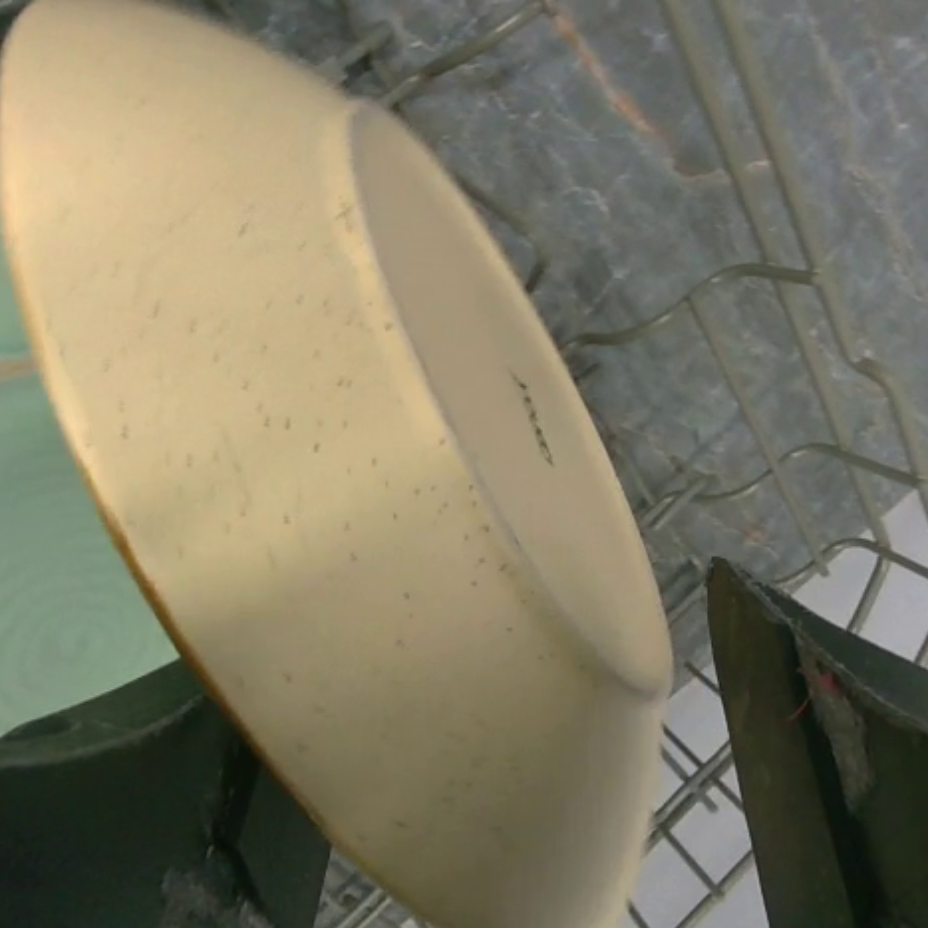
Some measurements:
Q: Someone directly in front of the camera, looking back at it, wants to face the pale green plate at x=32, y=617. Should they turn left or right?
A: Right
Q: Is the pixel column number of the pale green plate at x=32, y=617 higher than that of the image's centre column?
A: No
